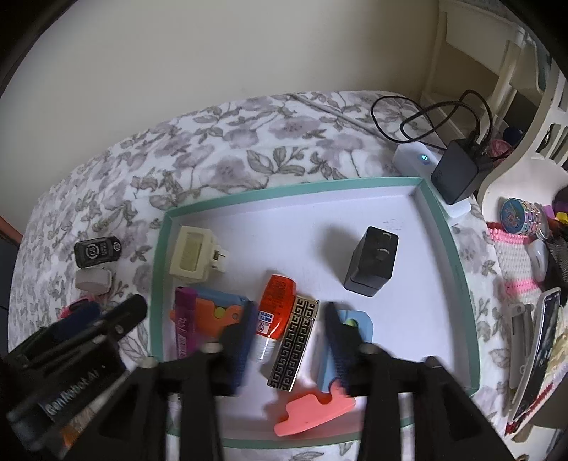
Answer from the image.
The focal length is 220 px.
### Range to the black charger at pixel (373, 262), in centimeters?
14.8 cm

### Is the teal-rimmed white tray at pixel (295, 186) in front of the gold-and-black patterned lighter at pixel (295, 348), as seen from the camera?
No

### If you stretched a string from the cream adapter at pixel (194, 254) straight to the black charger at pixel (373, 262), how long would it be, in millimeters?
157 mm

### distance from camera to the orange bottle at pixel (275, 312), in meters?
0.169 m

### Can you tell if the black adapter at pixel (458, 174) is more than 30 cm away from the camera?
No

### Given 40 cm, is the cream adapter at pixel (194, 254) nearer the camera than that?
Yes

